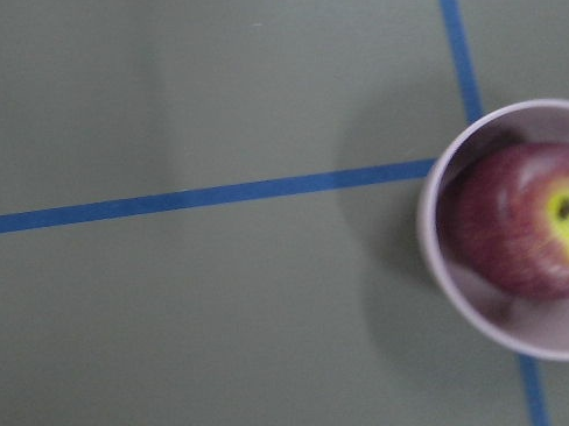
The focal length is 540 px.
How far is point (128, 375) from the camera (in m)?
0.293
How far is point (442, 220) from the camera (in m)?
0.291
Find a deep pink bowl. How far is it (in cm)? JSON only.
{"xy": [539, 328], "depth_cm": 26.6}
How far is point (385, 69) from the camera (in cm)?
30.3
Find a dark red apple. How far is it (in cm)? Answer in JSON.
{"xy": [520, 211], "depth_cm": 26.0}
